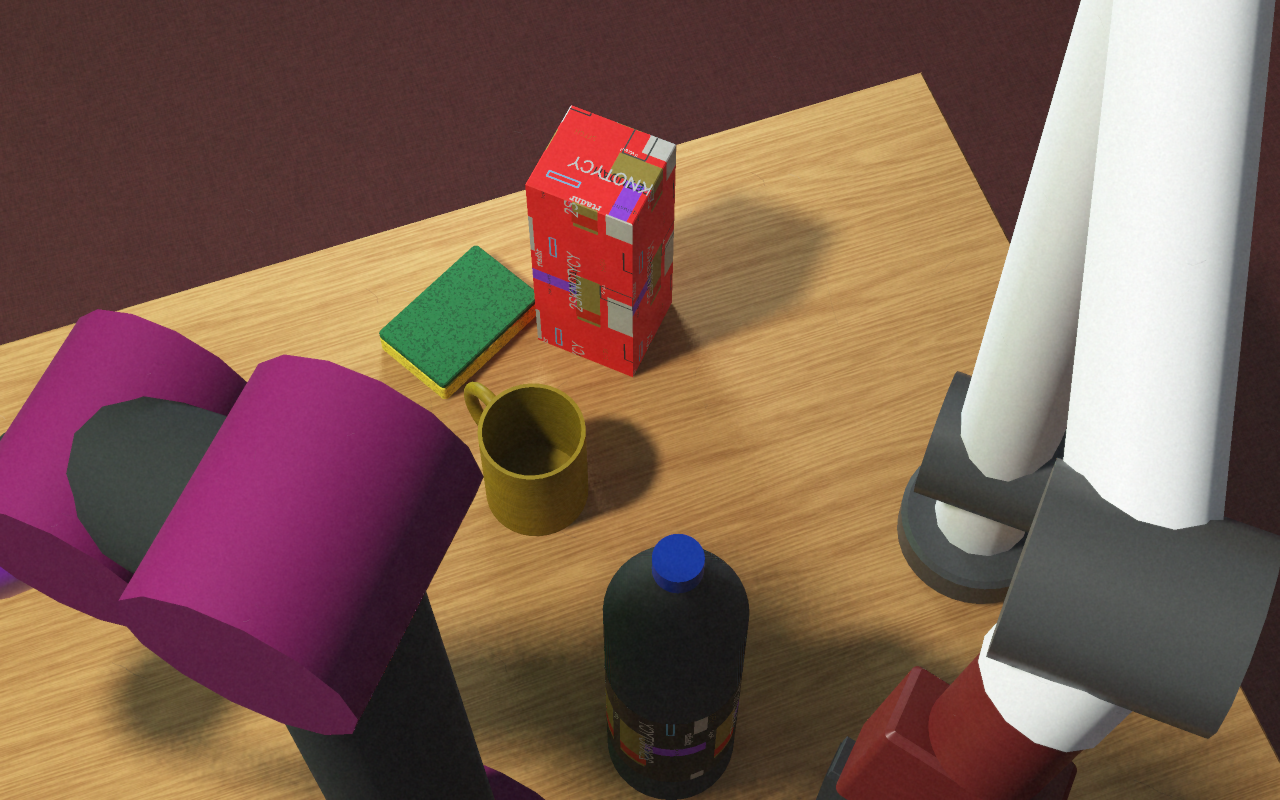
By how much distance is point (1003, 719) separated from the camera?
902 millimetres

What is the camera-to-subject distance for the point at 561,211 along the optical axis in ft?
4.734

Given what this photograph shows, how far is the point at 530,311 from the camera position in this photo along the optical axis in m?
1.615

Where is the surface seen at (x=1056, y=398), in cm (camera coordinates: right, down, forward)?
(25.4, -0.1, 129.1)

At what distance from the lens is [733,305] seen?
1.636 meters

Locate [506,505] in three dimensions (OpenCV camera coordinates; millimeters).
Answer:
(-95, 75, 1510)

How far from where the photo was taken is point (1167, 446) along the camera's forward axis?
2.762 feet

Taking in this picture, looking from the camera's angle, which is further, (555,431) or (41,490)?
(555,431)

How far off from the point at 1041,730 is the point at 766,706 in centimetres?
60.4

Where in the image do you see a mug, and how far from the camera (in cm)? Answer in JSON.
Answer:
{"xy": [532, 447], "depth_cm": 157.3}

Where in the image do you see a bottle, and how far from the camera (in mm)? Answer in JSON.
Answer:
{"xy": [673, 667], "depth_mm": 1240}

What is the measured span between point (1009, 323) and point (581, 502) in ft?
1.363

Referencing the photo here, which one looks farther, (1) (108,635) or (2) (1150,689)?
(1) (108,635)

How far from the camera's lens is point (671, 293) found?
1622 mm

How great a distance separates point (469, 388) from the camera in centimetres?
151.6

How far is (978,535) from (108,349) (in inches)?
27.53

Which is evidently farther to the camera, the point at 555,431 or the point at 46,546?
the point at 555,431

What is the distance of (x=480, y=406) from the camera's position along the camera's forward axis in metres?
1.549

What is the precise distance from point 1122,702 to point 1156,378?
0.433 ft
